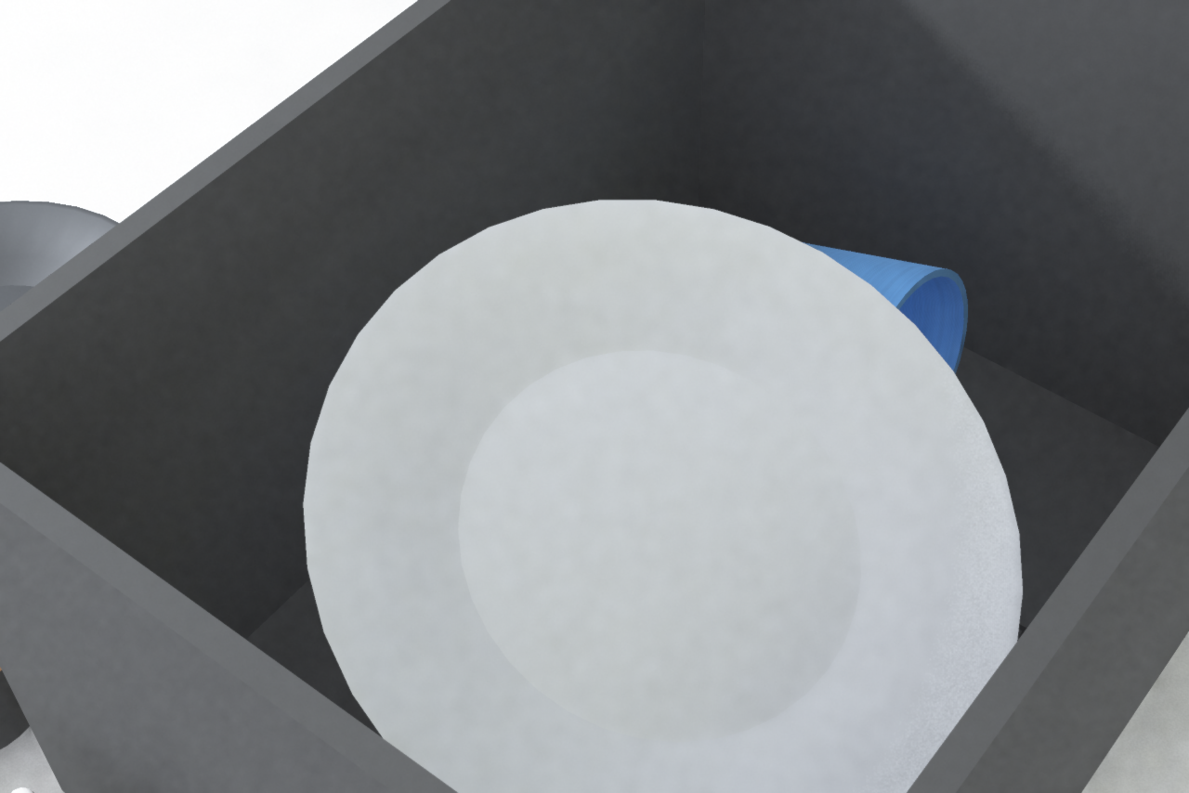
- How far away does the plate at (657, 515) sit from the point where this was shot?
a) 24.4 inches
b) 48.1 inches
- a)
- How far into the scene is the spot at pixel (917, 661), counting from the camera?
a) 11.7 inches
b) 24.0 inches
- b)
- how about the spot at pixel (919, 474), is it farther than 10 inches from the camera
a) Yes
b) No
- a)
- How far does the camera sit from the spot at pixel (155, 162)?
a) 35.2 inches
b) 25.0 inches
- a)
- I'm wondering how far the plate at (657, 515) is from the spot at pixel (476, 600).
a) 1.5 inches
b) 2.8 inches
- b)
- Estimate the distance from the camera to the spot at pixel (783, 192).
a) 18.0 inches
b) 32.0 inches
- b)
